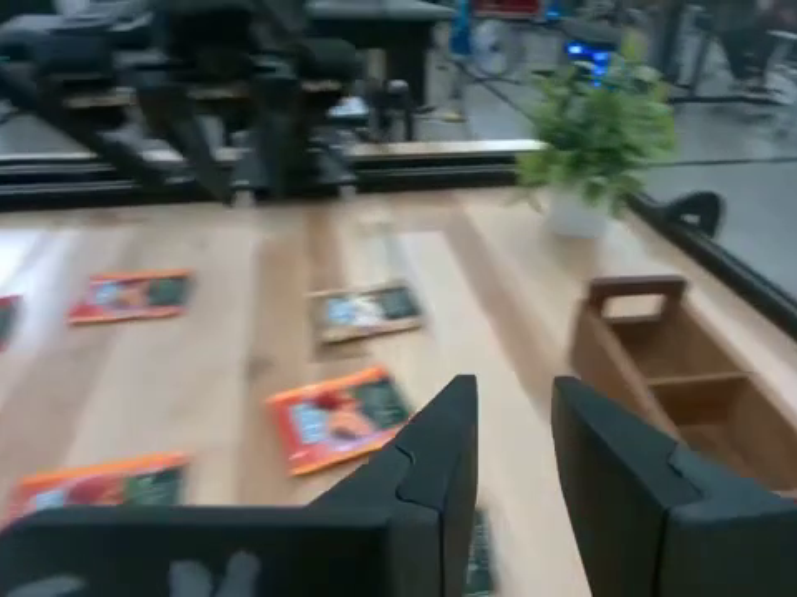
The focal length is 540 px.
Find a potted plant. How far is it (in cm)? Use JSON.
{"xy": [603, 113], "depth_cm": 46.1}
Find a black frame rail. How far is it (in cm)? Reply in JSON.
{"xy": [684, 218], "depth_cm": 56.2}
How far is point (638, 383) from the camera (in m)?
0.29
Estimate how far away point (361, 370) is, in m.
0.36
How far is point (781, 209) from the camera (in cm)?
285.2
